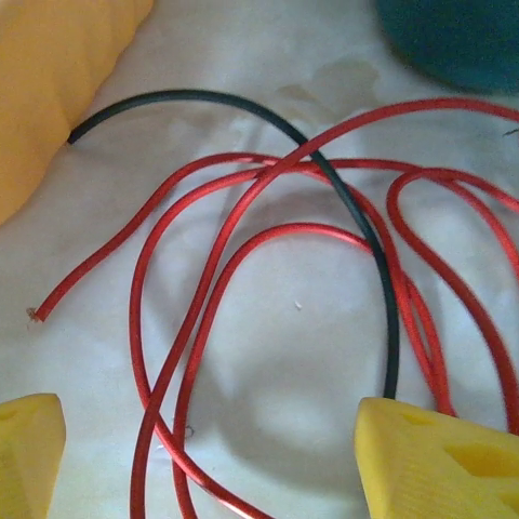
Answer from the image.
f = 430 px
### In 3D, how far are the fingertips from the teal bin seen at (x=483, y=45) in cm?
17

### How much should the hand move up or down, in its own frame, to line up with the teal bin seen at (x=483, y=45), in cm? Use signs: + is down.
-8

